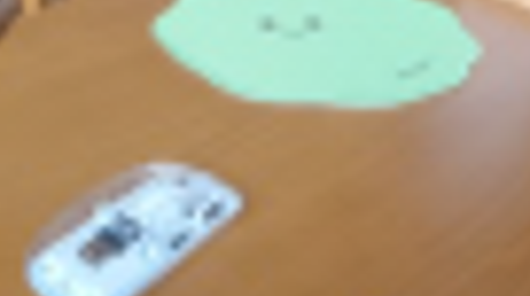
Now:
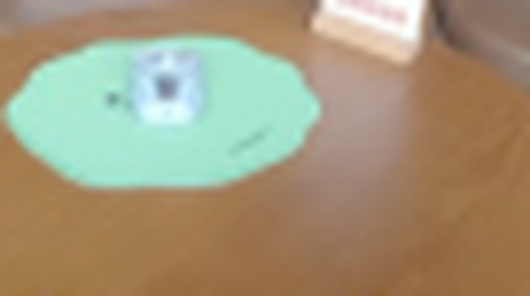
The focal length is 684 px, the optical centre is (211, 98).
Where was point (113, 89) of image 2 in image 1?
[267, 13]
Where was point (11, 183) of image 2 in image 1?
[162, 91]
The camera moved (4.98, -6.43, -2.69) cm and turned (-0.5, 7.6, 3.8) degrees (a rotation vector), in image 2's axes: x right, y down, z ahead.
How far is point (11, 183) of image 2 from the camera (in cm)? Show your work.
Match in image 1: (162, 91)
Lens distortion: too large to triangulate
Estimated depth ≈ 47.0 cm
